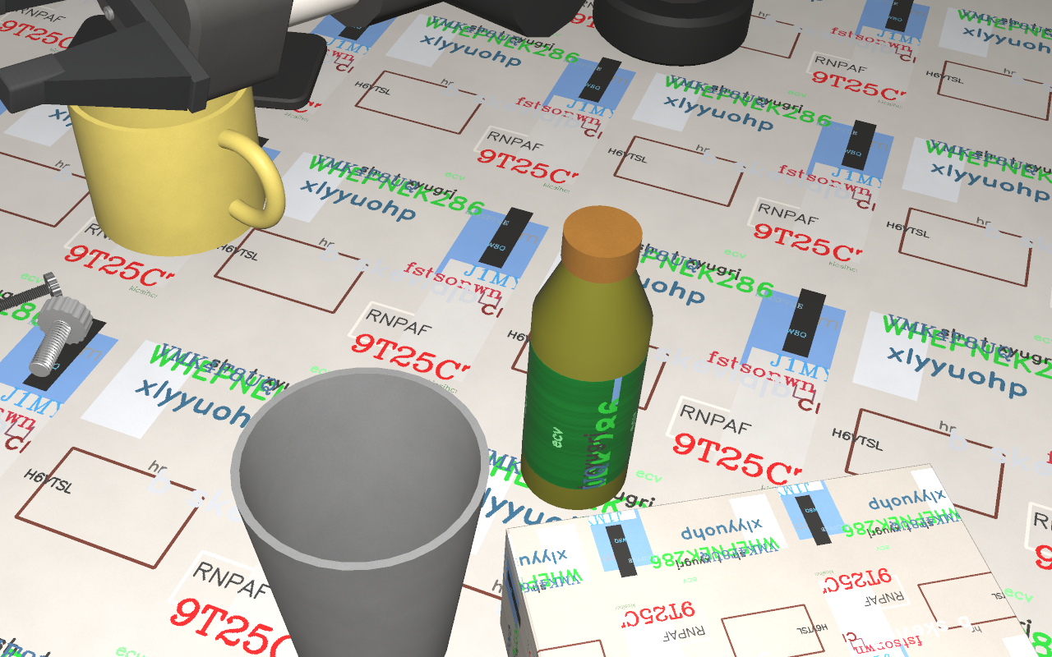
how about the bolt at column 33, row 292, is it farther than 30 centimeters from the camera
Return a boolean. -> True
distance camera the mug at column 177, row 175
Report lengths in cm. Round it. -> 62 centimeters.
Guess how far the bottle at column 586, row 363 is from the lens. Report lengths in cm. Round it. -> 49 centimeters.
